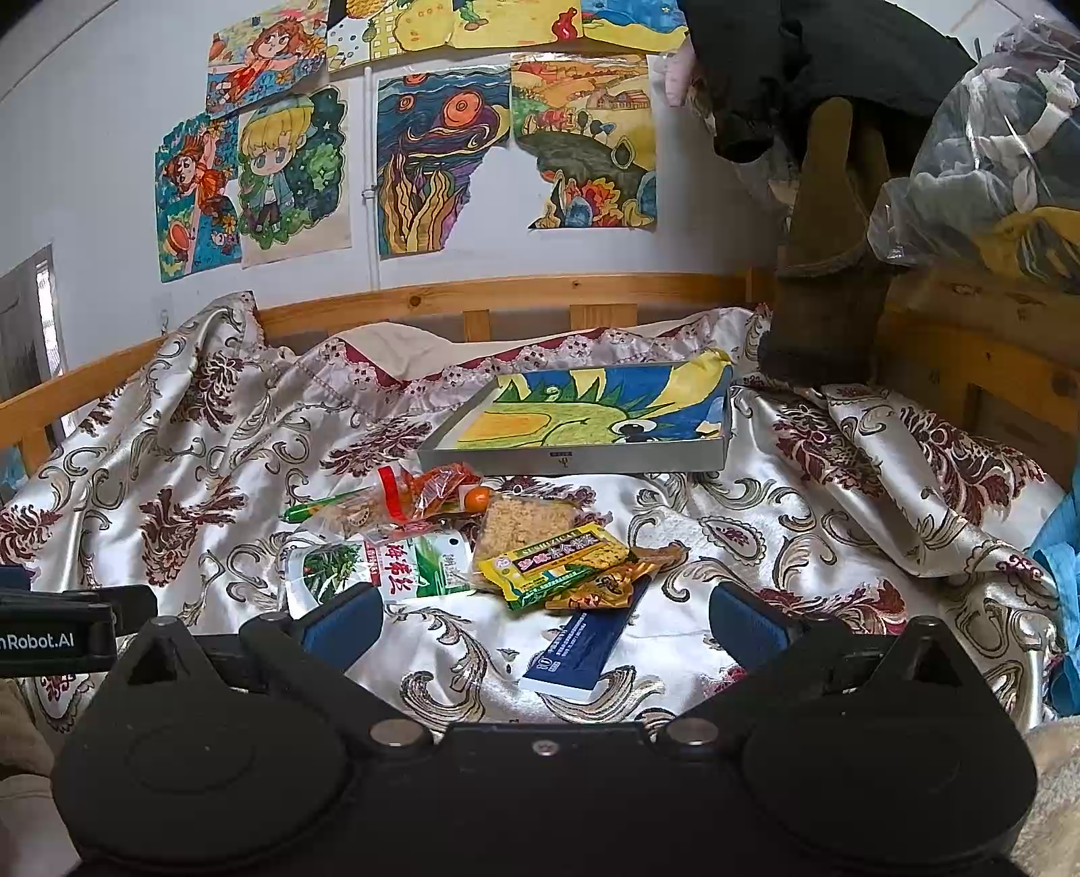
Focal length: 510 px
[request] How big is the yellow pack at <530, 573> along its longest side? A rough figure will do.
[reply] 10 centimeters
